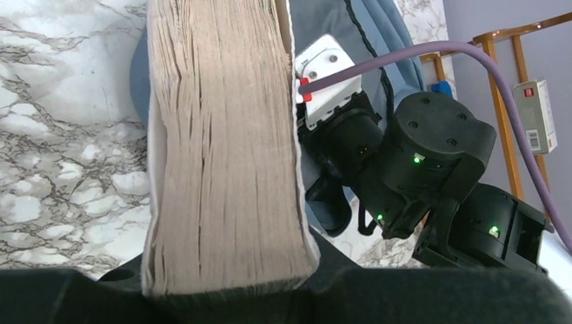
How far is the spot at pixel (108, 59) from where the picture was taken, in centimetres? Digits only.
34.6
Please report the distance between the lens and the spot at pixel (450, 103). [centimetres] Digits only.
27.8
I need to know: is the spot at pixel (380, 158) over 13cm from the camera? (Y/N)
Y
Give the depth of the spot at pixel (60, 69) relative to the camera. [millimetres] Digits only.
318
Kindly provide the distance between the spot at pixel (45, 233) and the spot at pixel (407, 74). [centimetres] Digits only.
48.3
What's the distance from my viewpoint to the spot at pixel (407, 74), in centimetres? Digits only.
54.6
